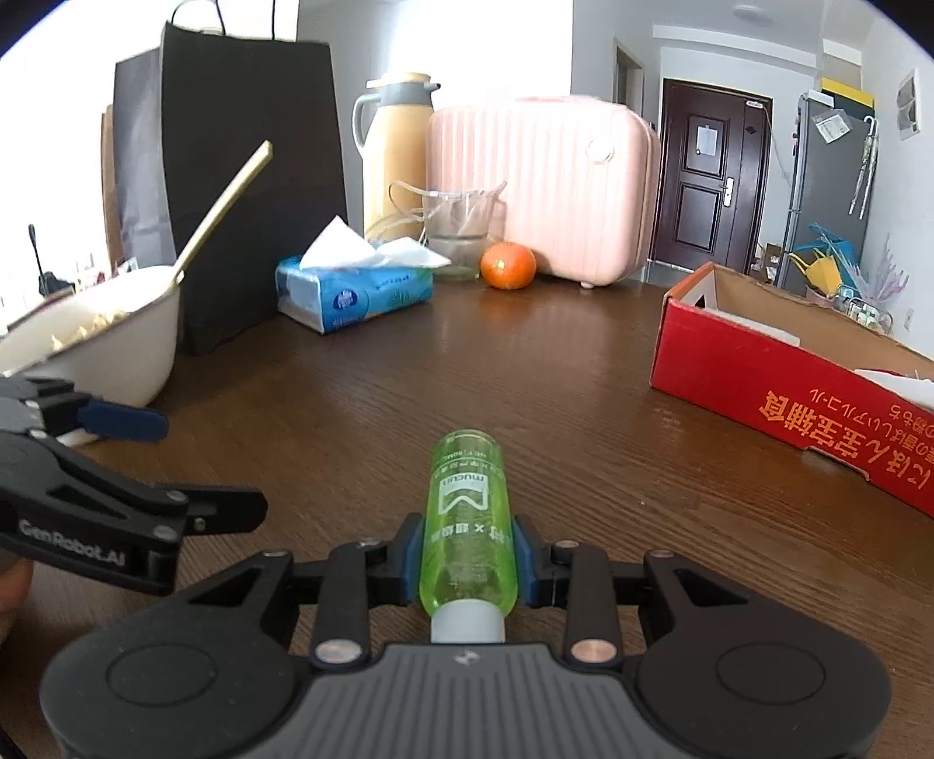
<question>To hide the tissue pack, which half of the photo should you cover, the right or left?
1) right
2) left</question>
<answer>2</answer>
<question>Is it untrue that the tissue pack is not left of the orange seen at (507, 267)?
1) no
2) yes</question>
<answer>2</answer>
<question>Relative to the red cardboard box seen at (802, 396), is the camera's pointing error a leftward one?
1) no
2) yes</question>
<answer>2</answer>
